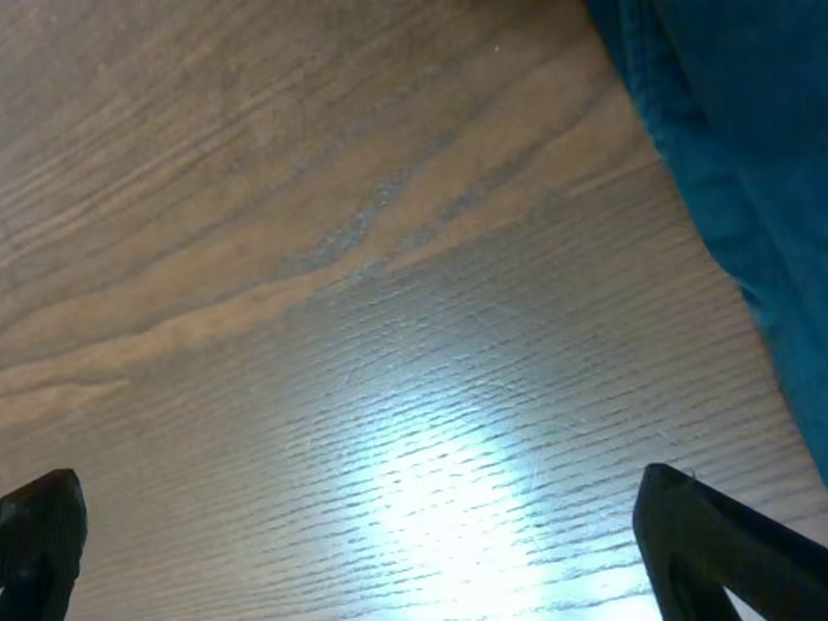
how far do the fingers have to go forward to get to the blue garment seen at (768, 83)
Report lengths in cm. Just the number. 11.3
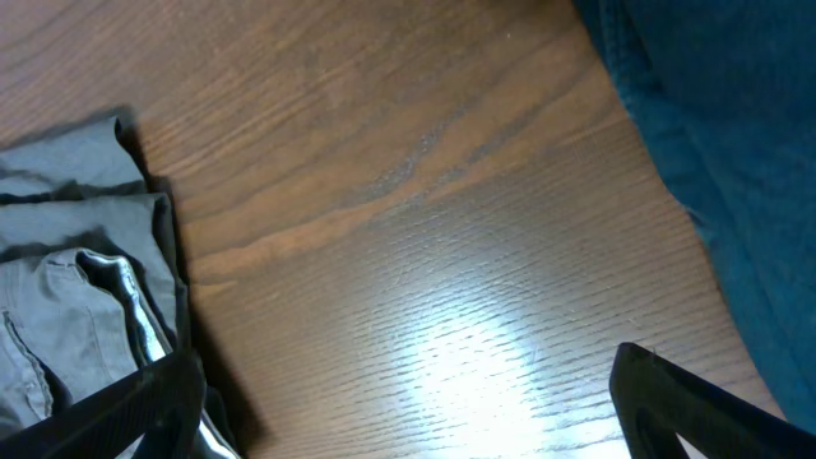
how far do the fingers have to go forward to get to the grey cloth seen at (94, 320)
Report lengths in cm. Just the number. 16.1
